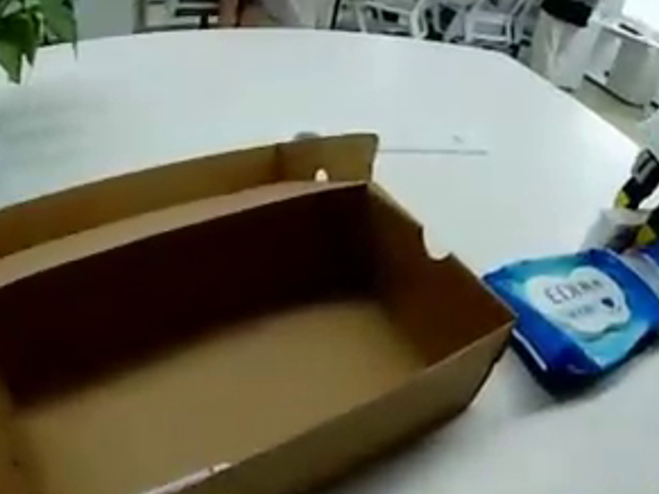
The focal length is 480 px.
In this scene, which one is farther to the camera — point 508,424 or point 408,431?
point 508,424

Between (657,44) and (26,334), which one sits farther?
(657,44)

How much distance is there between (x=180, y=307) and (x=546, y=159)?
56.8cm

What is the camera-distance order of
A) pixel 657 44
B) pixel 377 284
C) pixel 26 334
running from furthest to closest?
pixel 657 44, pixel 377 284, pixel 26 334

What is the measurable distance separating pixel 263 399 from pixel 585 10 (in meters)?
3.913

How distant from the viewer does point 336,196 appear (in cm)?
33.6

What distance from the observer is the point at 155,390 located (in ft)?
0.946

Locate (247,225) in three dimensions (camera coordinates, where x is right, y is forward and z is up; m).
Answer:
(-0.053, 0.310, 0.015)

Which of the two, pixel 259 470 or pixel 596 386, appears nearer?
pixel 259 470

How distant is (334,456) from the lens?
0.745ft

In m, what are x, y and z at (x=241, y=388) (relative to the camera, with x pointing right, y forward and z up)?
(-0.059, 0.298, -0.090)

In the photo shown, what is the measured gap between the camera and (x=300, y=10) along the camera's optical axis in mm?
2781

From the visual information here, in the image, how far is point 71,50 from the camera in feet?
2.781

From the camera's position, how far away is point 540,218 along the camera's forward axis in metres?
0.514

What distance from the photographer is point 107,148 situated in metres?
0.529

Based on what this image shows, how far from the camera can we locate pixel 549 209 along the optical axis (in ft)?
1.756

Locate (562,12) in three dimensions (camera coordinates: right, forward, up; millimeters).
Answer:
(1696, 3055, 1869)

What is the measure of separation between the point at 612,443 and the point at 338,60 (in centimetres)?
80.5

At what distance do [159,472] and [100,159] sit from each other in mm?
387

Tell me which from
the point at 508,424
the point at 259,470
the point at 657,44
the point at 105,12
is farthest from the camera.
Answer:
the point at 657,44

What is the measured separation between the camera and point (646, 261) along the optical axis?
0.398 m

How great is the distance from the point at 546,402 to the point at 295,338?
191 millimetres

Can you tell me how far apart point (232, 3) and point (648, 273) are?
109.67 inches
